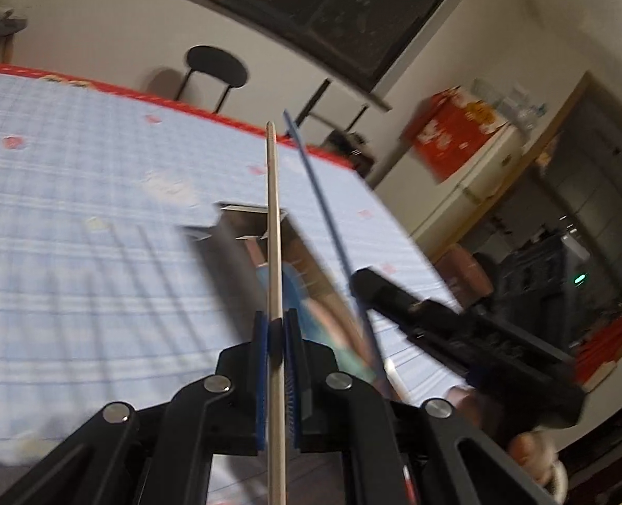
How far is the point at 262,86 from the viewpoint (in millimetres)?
1303

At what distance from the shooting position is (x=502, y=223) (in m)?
3.429

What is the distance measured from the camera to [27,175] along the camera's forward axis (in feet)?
0.662

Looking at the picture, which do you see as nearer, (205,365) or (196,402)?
(196,402)

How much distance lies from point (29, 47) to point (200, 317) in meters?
1.186

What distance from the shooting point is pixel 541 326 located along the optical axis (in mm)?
158

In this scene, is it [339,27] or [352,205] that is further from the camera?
[339,27]

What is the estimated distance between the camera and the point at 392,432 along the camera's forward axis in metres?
0.064

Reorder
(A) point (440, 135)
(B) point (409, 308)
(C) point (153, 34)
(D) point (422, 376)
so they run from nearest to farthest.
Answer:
1. (B) point (409, 308)
2. (D) point (422, 376)
3. (C) point (153, 34)
4. (A) point (440, 135)

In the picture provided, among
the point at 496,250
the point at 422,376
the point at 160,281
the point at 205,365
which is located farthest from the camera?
the point at 496,250

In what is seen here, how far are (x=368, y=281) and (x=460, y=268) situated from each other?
106.3 cm

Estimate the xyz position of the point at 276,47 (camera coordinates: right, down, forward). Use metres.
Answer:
(-0.125, -0.882, 1.176)

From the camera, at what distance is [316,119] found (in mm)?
1607

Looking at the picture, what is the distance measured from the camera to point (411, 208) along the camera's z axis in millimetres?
1942

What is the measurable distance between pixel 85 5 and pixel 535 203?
436.5 cm

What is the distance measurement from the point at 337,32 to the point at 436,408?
1.754m

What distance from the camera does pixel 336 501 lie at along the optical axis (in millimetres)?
194

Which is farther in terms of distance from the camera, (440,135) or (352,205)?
(440,135)

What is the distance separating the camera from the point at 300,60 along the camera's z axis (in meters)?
1.281

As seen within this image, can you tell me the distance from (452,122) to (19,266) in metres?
2.088

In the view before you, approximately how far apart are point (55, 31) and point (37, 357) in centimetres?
117.0

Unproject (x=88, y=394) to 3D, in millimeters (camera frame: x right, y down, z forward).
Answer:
(-130, 88, 145)

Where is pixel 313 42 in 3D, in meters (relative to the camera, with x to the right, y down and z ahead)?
(0.041, -1.027, 1.345)
